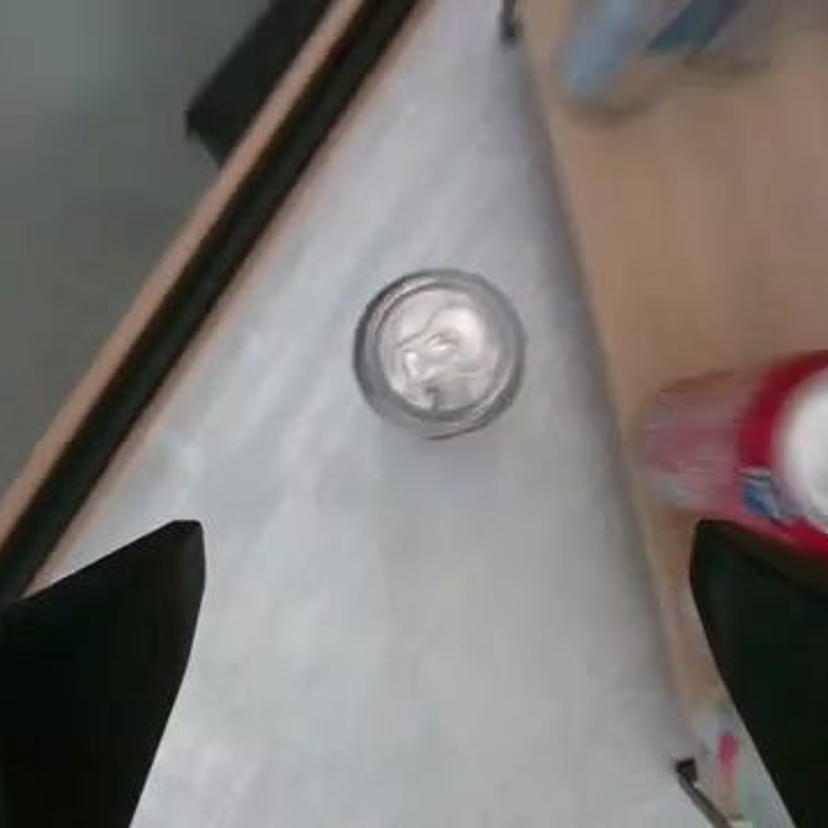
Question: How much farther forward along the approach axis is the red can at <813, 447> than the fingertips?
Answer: 4.2 in

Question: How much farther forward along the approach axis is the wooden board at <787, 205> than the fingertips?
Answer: 10.1 in

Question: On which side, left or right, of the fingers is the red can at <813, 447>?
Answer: Right

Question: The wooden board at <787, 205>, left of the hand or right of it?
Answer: Right

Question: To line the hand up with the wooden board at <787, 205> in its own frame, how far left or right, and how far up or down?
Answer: 7.1 in to the right; 1.3 in up

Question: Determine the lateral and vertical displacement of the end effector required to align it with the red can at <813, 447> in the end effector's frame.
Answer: 4.7 in to the right; 1.0 in down

